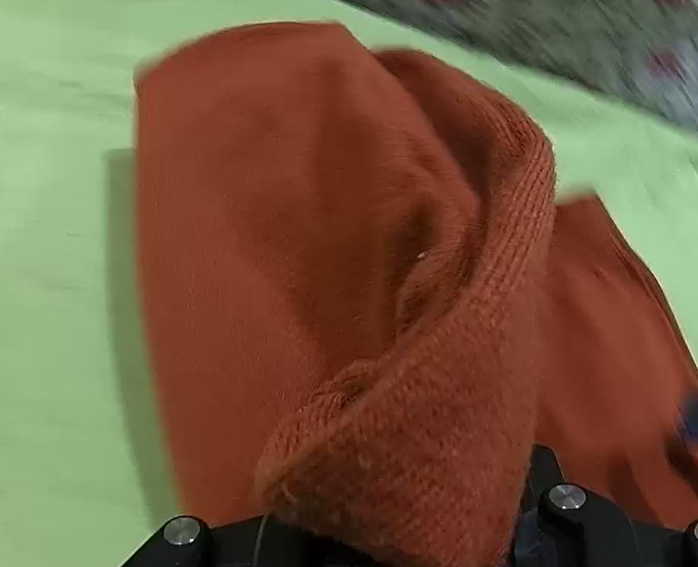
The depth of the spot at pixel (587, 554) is 5.8 centimeters.
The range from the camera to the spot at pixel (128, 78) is 29.0 centimeters.
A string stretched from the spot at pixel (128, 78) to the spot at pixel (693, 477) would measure 46.9 centimeters.
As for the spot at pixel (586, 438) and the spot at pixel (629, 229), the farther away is the spot at pixel (629, 229).
